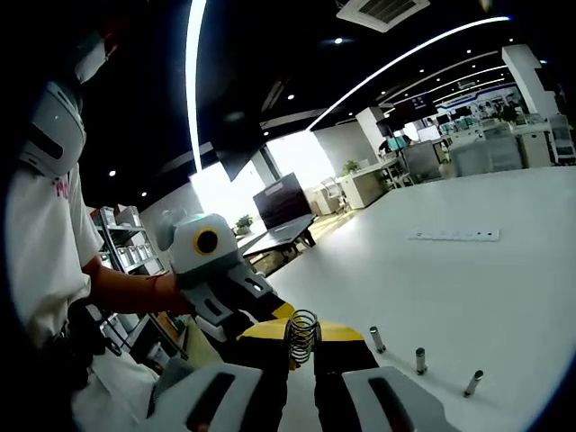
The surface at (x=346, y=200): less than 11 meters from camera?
Yes
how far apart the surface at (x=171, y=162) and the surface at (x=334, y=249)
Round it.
The distance is about 355 centimeters.
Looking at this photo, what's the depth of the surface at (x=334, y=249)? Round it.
It's about 72 centimeters away.
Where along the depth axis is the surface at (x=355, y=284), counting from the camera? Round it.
That's 45 centimeters.
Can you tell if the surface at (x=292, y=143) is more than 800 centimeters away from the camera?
No
